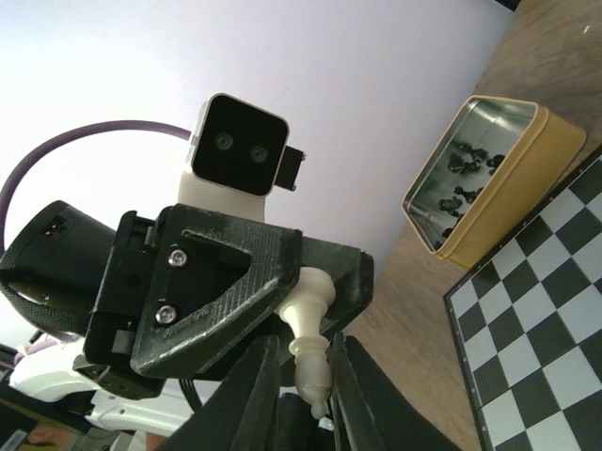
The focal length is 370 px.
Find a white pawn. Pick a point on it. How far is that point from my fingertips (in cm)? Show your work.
Where the fingertips would meet: at (305, 357), depth ≈ 9.5 cm
White pawn: at (304, 309), depth ≈ 9.6 cm
Ahead = object depth − fingertip depth = 9.6 − 9.5 = 0.1 cm
Right of the fingertips ≈ 0.0 cm
Down from the fingertips ≈ -1.2 cm
Distance = √(ahead² + right² + down²) = √(0.1² + 0.0² + (-1.2)²) = 1.2 cm
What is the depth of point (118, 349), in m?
0.147
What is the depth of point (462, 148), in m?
0.526
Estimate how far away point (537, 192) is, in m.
0.363
